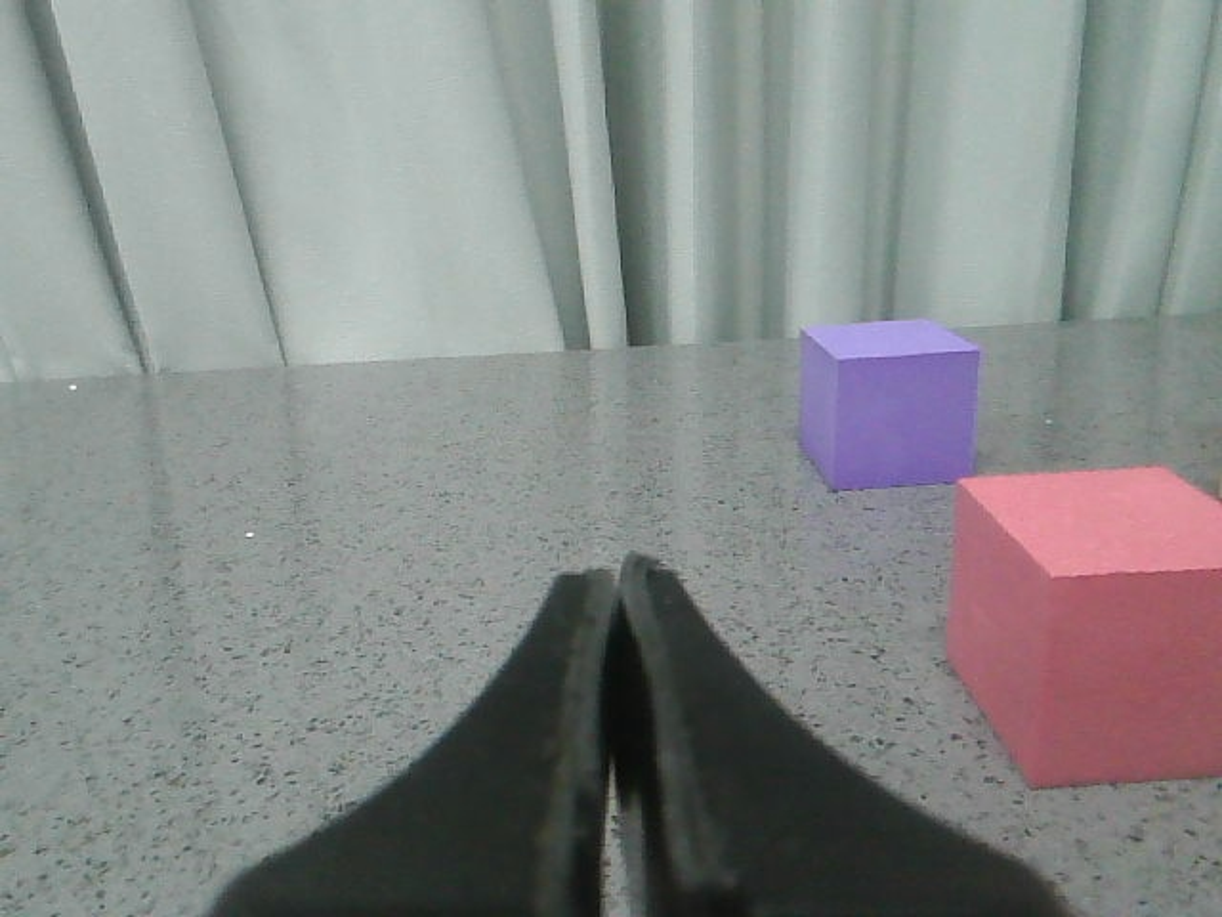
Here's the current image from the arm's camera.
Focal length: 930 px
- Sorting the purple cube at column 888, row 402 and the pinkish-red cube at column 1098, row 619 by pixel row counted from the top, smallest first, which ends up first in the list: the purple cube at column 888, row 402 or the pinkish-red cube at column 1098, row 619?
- the purple cube
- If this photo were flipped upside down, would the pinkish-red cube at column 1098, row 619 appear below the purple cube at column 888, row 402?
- no
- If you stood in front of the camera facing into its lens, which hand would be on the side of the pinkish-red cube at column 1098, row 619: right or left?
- left
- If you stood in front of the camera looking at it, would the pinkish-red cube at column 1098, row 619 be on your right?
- no
